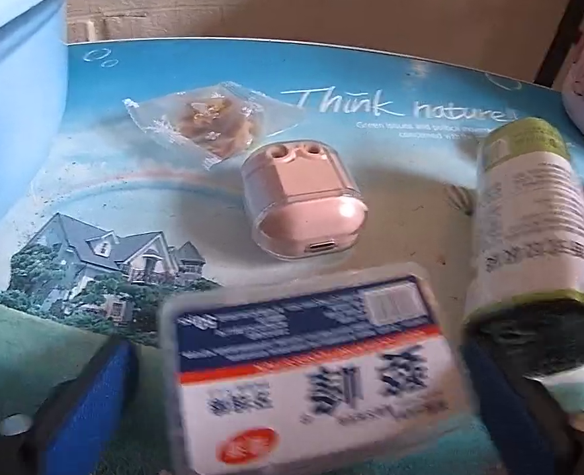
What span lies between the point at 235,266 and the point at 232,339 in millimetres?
46

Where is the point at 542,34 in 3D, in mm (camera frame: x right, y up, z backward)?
(543, 434, -677)

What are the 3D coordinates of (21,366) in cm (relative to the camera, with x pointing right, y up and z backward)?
(-9.1, -4.4, -11.0)

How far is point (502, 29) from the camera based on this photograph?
0.686 m

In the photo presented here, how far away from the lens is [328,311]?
4.28 inches

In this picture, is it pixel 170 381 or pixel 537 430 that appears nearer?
pixel 537 430

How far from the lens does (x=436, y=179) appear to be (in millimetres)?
183

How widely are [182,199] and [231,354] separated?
83 mm

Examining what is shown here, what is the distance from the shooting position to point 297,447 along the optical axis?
8.5cm

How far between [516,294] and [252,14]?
2.549 ft

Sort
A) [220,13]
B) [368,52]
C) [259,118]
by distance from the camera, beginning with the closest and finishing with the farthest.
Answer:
1. [259,118]
2. [368,52]
3. [220,13]

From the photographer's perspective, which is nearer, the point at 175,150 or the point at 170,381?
the point at 170,381

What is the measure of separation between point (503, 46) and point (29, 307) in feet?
3.014

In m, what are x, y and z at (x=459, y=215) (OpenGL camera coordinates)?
(0.075, 0.009, -0.170)

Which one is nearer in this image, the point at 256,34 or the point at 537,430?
the point at 537,430

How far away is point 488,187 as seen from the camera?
0.137m

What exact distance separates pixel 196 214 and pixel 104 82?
0.435ft

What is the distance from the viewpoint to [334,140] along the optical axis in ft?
0.641

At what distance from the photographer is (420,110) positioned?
22.2 centimetres

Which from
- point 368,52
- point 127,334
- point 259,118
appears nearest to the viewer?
point 127,334

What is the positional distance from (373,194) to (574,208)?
86mm

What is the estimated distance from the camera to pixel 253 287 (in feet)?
0.367

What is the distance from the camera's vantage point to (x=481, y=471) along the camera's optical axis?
4.00 inches
